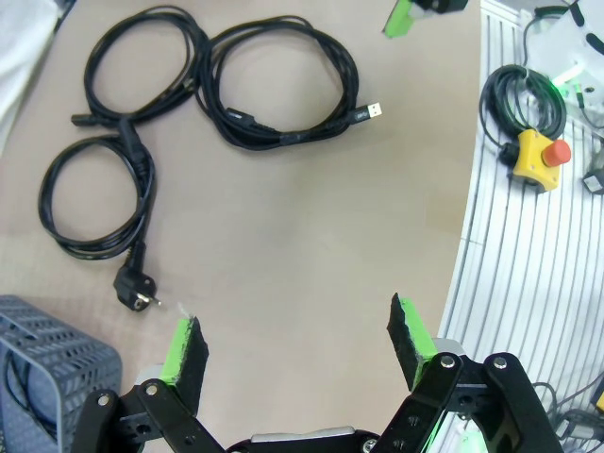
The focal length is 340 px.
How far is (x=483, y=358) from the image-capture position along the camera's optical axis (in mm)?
457

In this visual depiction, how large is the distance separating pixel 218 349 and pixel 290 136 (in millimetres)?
221

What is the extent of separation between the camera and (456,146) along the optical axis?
339mm

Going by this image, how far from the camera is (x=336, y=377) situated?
31.5 centimetres

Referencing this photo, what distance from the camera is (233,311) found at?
320mm

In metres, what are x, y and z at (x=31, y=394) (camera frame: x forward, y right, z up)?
(0.304, -0.351, -0.212)

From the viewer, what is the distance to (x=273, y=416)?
1.015 feet

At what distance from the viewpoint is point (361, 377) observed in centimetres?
31.5

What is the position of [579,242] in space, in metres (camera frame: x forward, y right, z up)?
(0.475, 0.502, -0.020)

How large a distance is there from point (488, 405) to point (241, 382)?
0.273 metres

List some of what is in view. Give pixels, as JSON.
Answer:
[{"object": "plug cable", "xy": [94, 248]}]

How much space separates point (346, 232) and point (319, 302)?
0.072 m

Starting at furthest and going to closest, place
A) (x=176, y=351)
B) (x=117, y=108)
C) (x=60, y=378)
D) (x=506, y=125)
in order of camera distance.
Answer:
(x=506, y=125) → (x=117, y=108) → (x=60, y=378) → (x=176, y=351)

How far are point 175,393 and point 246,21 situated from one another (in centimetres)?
39.9

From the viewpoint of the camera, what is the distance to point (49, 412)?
30.2 centimetres

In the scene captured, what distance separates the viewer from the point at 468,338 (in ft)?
1.509

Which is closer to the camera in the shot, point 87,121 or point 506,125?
point 87,121

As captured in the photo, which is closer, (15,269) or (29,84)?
(15,269)
